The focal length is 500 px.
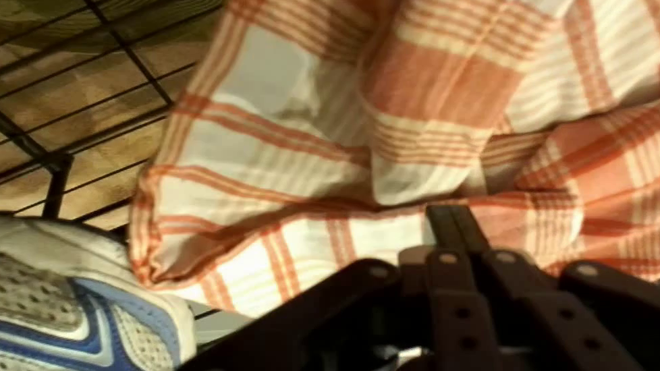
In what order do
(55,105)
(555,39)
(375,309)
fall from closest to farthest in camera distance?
(375,309) < (555,39) < (55,105)

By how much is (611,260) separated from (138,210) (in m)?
0.20

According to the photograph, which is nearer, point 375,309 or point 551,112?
point 375,309

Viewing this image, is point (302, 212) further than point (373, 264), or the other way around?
point (302, 212)

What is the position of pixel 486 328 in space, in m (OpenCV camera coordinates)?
(0.029, 0.027, 0.092)

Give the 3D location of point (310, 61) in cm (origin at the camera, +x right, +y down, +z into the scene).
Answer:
(-0.6, -3.7, 14.9)

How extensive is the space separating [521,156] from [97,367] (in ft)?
0.55

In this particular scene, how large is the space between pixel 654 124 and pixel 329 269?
0.14 metres

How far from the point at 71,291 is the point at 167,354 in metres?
0.07

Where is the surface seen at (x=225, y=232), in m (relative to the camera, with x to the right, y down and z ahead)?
(-0.041, 0.018, 0.197)

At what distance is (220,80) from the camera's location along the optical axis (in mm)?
145

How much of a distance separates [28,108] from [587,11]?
500 millimetres

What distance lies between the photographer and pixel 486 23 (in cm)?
13.1

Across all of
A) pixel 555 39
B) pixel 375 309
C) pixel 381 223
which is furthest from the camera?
pixel 381 223

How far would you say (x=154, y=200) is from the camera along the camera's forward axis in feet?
0.56

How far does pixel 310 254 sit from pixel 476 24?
115mm

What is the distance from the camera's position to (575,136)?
7.07 inches

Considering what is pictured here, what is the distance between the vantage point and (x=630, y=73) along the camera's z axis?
0.557 ft

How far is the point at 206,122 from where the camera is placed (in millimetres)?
155

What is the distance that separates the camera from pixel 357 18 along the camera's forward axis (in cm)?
14.2

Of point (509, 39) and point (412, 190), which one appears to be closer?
point (509, 39)

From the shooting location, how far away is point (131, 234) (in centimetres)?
17.4

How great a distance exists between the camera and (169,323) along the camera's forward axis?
0.21m
